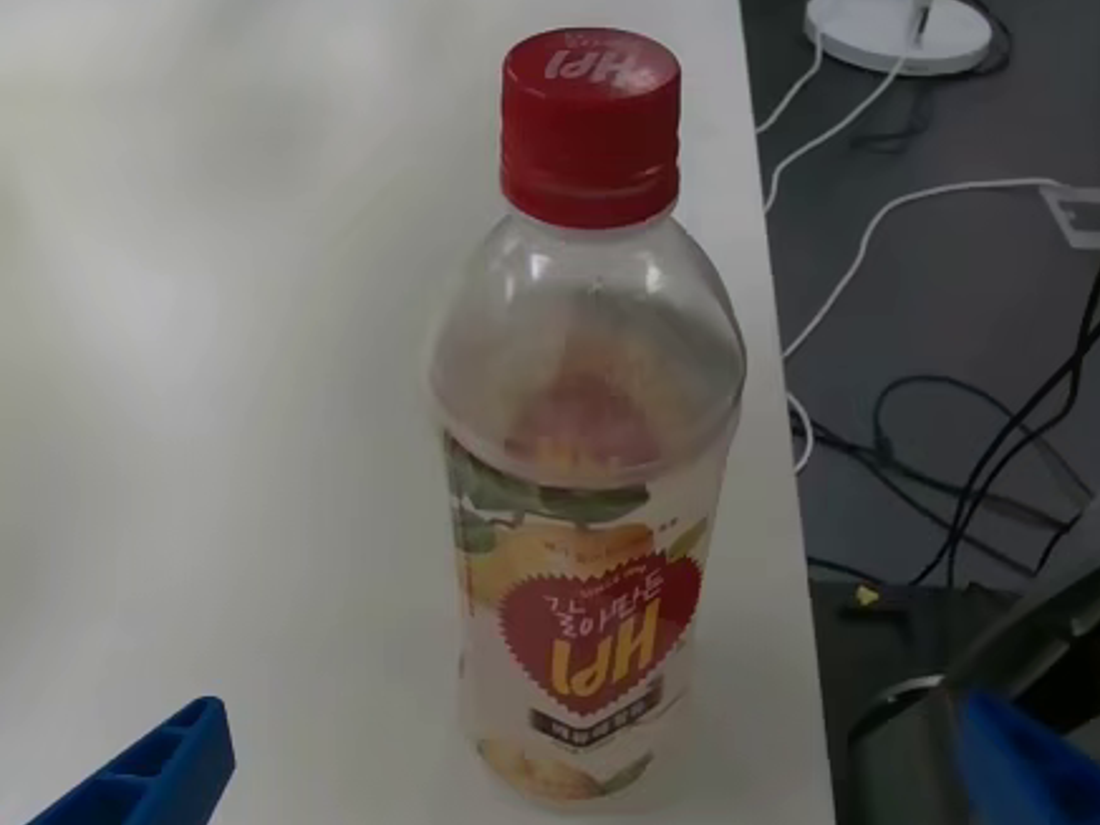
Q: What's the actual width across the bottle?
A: 61 mm.
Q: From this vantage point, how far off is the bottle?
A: 187 mm.
